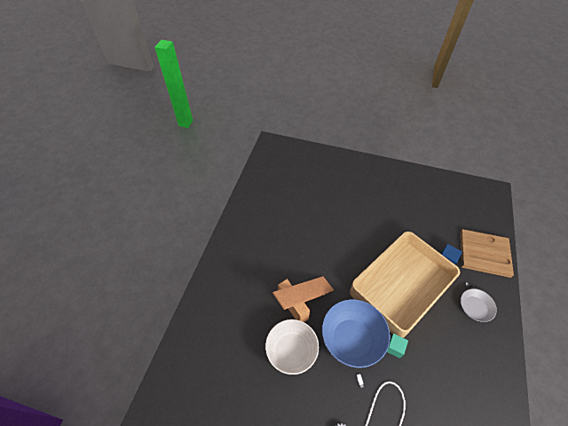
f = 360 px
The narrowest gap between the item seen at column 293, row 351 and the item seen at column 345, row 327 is 1.5 cm.
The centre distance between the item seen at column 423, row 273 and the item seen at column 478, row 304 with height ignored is 21.0 cm.
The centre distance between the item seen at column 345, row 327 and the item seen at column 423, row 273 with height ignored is 22.9 cm.
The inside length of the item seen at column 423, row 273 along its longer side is 26.4 cm.
